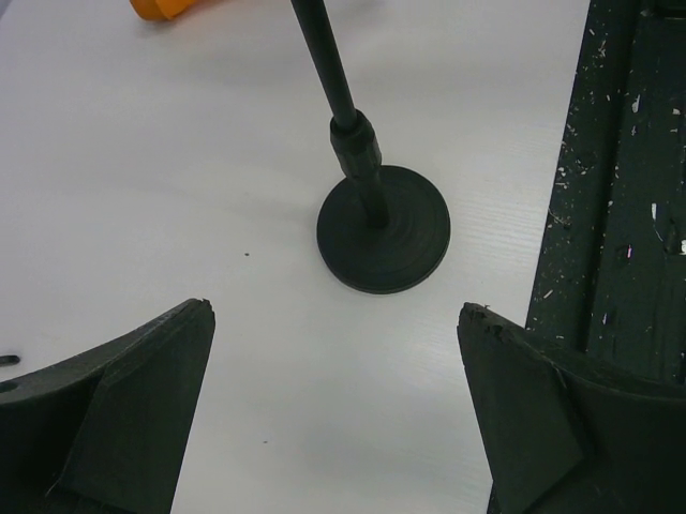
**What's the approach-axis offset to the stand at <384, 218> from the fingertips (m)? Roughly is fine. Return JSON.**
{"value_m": 0.15}

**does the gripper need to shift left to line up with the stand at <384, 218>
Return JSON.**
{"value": false}

